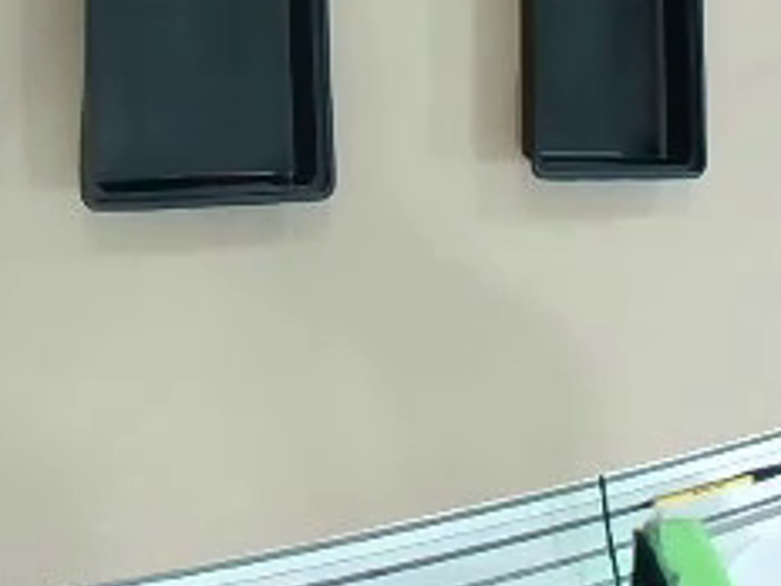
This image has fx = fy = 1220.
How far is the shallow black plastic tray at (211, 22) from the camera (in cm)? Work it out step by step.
Real span ≈ 12.9 cm
Edges: (87, 24), (326, 21)
Span in pixels = sqrt((326 - 87)^2 + (24 - 21)^2) = 239 px
Depth = focal length * real span / span in pixels = 1220 * 12.9 / 239 = 65.8 cm
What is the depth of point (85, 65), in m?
0.60
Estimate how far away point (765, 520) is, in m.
1.00
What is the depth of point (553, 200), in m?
0.75
